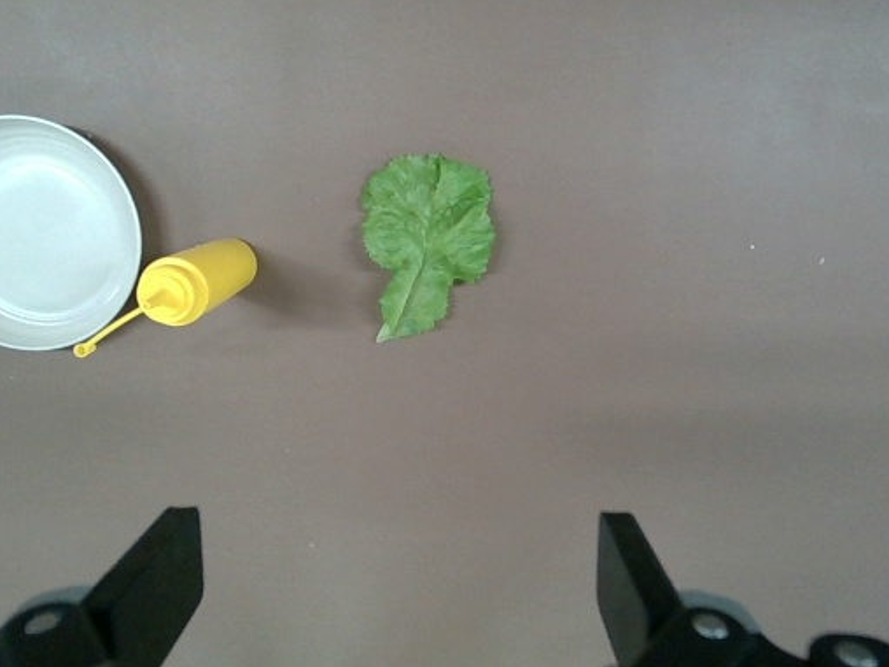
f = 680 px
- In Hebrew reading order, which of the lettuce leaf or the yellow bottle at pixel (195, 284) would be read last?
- The yellow bottle
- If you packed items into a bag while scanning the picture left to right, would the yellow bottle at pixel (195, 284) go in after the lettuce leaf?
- No
